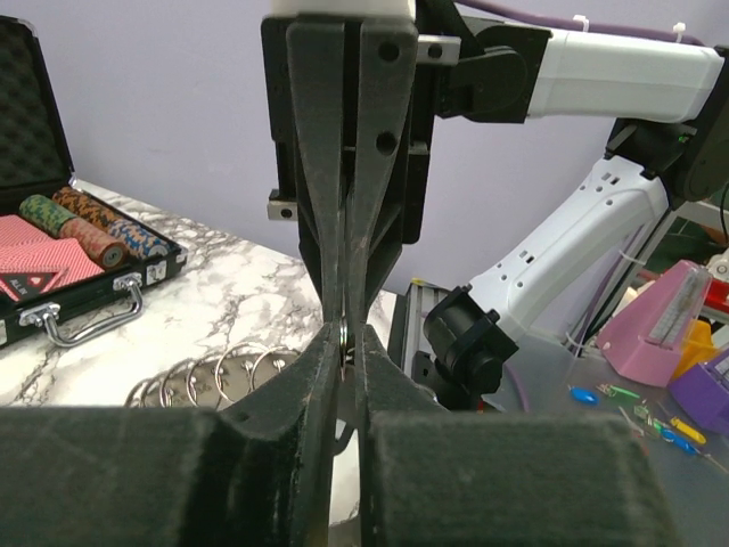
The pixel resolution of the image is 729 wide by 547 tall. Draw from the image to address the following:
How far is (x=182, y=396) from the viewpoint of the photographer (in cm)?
42.6

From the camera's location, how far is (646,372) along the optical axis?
0.726 m

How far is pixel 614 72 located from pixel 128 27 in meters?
0.675

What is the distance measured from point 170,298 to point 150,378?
0.453 ft

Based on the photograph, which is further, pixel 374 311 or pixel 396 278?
pixel 396 278

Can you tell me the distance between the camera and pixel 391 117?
169mm

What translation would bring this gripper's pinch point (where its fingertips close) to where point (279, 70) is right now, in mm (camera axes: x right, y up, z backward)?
(-29, 102, -28)

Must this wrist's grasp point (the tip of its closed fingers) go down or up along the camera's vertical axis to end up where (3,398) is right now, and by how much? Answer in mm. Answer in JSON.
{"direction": "down", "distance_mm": 80}

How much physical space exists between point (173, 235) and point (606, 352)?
2.422 feet

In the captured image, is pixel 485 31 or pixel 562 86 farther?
pixel 562 86

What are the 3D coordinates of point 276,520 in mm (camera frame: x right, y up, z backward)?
(-13, -34, -62)

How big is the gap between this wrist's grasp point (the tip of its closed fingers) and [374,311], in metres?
0.524

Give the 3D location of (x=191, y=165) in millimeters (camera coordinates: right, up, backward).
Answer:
(-293, 188, -740)

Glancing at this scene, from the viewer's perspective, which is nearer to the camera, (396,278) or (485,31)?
(485,31)

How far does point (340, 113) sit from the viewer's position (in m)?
0.169

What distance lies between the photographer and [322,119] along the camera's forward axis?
16.9 centimetres

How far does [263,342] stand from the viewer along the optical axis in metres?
0.531

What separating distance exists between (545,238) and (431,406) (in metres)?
0.393

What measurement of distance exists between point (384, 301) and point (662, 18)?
52.1cm

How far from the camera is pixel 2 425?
0.033 metres

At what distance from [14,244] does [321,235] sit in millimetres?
497

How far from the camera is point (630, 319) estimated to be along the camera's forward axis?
0.739 metres

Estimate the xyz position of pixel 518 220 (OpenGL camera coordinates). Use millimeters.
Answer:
(241, 93, -710)

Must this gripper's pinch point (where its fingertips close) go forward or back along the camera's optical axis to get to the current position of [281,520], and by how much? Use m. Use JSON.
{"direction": "back", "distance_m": 0.086}

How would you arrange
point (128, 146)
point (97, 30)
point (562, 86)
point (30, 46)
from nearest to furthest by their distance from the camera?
point (562, 86) < point (30, 46) < point (97, 30) < point (128, 146)

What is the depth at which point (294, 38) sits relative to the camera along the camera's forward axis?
161 millimetres

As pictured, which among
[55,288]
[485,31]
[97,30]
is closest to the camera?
[485,31]
